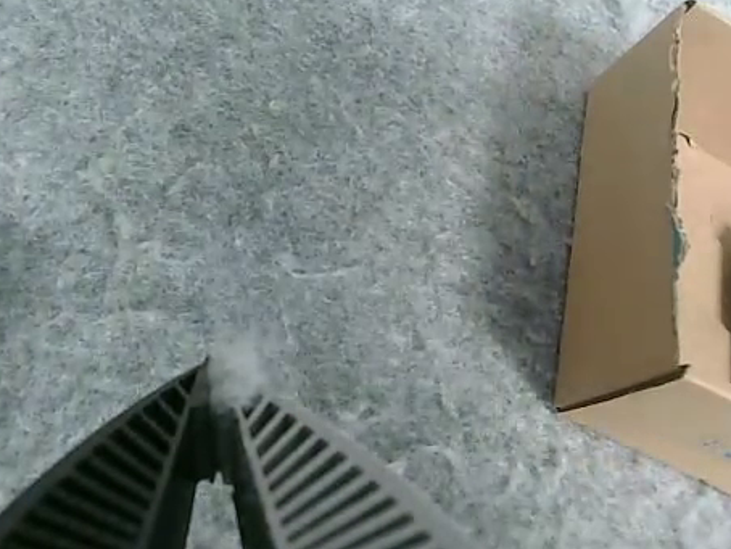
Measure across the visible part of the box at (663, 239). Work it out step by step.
Real size ≈ 15.9 cm
Edge pixels: (663, 20), (663, 461)
Size in pixels = 461 - 20 = 441 px
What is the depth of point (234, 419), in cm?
12.0
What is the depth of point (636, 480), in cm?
23.5
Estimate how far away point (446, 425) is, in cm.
22.0
